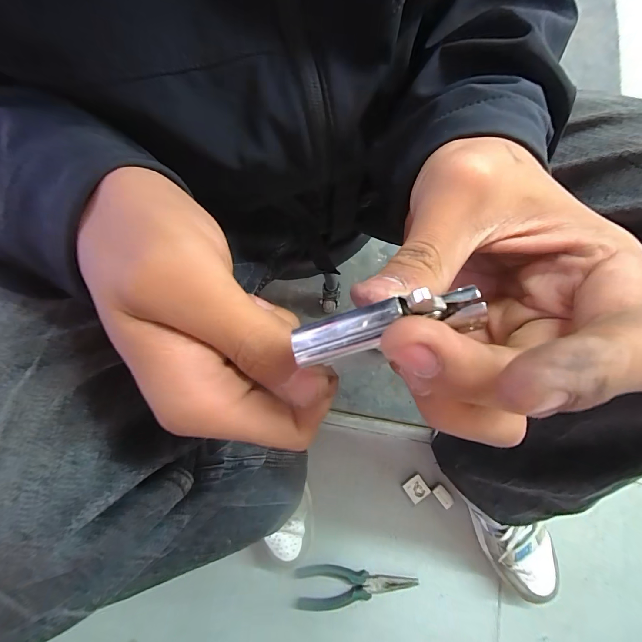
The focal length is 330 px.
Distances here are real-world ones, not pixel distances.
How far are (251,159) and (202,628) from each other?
672 mm

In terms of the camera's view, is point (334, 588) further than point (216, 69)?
Yes

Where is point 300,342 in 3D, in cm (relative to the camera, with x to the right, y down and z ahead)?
(-0.6, 0.6, 9.0)

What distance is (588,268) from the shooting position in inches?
3.85

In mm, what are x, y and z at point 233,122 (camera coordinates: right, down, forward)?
(-49, -110, 181)

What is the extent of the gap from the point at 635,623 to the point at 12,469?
0.87 metres

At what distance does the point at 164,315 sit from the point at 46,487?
7.6cm

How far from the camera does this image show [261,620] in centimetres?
53.1

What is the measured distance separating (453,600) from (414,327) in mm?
698

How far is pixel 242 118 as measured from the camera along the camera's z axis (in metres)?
0.18

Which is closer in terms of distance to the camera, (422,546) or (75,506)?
(75,506)

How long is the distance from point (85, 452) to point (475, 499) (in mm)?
491

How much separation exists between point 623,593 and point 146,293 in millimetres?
848

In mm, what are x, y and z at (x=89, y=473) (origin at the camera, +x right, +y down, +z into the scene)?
(-85, 56, 120)

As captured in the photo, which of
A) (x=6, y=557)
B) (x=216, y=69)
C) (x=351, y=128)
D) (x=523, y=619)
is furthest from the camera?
(x=523, y=619)

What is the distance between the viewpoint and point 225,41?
0.16m

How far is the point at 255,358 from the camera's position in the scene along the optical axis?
0.10m

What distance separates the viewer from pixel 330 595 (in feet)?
1.77

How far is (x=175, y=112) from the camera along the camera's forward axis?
0.17m

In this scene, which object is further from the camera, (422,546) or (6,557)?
(422,546)

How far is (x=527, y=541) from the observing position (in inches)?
19.26

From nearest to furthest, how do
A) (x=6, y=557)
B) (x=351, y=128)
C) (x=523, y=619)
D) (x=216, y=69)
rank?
(x=6, y=557) < (x=216, y=69) < (x=351, y=128) < (x=523, y=619)

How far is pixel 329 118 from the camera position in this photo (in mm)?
189
